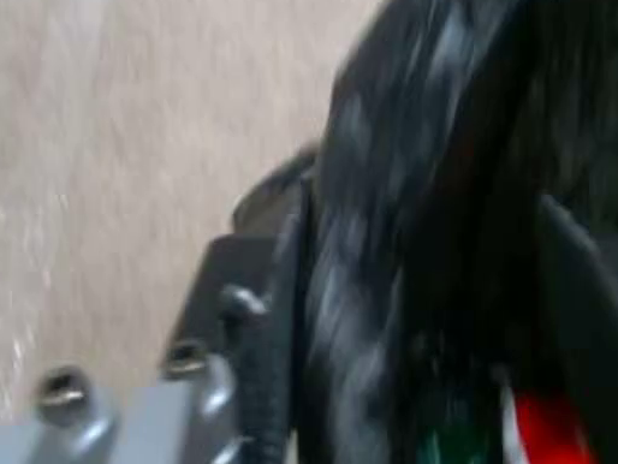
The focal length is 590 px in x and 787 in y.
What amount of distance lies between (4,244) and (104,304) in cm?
8.2

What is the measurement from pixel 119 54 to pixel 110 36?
0.057 feet

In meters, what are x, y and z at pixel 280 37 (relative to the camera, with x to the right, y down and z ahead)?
(-0.023, -0.123, 0.504)

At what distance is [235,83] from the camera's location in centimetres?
48.4

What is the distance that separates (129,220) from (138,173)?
1.18 inches

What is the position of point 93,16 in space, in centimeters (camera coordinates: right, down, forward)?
(-18.0, -13.6, 51.3)

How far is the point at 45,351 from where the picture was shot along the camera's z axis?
0.405m

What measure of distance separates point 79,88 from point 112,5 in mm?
70

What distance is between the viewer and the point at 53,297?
16.48 inches

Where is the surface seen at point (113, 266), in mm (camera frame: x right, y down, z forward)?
(-136, 18, 425)

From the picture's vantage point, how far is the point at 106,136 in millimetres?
466

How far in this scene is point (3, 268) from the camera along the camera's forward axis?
1.398 feet

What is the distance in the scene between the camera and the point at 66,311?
41.5 centimetres

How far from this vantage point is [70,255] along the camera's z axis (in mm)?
429

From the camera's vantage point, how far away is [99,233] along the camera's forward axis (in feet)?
1.426

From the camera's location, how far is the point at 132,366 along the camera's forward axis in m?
0.401

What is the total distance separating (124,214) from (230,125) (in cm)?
9.4
